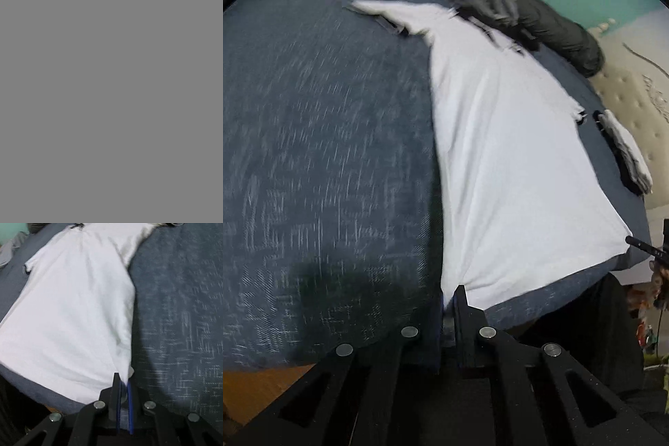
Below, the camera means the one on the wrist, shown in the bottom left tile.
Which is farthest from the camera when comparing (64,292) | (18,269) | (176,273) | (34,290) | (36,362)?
(18,269)

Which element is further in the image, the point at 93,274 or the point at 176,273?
the point at 93,274

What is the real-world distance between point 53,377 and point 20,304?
12.31 inches

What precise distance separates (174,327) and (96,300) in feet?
0.36

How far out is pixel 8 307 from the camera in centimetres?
44.1

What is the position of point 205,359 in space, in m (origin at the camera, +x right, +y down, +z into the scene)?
(0.095, 0.025, 0.118)

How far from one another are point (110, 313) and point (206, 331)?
4.50 inches

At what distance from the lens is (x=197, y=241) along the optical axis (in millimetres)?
193

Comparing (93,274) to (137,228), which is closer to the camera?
(93,274)

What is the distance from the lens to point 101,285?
0.20m

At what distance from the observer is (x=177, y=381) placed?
125 mm

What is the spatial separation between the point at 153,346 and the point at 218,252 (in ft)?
0.69

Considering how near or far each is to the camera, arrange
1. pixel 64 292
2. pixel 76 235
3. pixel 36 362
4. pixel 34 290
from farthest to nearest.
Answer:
1. pixel 76 235
2. pixel 34 290
3. pixel 64 292
4. pixel 36 362

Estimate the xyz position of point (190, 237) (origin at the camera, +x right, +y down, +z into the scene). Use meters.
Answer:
(0.155, -0.203, 0.204)

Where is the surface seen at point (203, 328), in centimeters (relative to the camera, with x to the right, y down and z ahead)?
(10.1, -0.8, 13.2)

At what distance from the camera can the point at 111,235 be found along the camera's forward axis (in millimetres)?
305

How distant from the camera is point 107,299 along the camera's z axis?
0.603ft

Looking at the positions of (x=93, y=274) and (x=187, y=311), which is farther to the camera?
(x=93, y=274)

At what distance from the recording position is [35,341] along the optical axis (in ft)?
0.75

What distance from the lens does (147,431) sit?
0.06m

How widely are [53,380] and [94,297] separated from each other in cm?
12.9

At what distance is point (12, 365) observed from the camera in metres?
0.26

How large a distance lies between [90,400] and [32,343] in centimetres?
17.0
